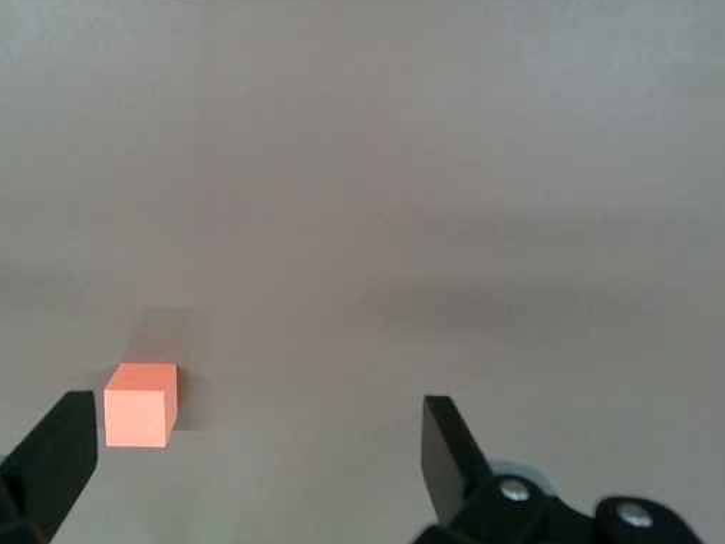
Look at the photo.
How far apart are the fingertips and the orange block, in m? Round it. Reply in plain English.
Approximately 0.44 meters.
